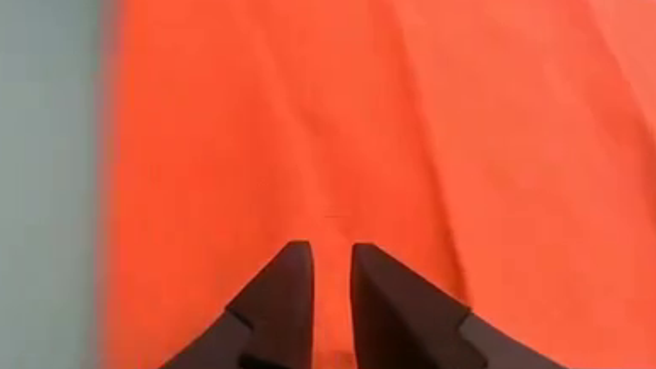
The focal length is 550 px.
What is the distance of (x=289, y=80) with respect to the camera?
0.23 metres

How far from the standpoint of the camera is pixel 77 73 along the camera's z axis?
0.20m

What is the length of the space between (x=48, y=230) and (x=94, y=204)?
0.054 ft

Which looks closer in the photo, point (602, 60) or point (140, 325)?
point (140, 325)

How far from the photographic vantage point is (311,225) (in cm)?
20.0

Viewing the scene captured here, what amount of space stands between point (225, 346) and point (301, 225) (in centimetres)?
13.5

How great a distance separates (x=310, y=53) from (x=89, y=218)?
11.7 centimetres

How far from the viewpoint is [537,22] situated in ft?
1.00

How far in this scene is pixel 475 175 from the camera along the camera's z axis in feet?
0.79

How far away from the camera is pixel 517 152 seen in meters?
0.26

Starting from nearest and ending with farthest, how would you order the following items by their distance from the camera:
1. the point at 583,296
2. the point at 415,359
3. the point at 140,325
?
the point at 415,359 < the point at 140,325 < the point at 583,296

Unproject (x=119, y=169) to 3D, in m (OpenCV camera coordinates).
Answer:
(-0.073, -0.005, 0.185)

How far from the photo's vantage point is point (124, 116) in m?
0.19

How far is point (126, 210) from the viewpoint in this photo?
18.0 centimetres

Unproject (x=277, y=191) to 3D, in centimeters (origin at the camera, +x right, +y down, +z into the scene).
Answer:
(-1.9, 0.2, 20.1)

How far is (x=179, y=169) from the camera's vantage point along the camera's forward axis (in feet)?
0.63

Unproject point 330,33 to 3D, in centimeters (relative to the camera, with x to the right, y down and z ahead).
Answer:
(0.1, -6.9, 24.9)

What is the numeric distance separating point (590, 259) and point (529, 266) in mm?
34

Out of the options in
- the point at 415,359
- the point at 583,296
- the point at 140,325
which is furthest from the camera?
the point at 583,296

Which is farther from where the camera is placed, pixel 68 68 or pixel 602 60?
pixel 602 60

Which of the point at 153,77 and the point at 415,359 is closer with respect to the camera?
the point at 415,359

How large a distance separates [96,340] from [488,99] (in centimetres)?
19.9

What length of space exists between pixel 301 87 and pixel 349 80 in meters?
0.02
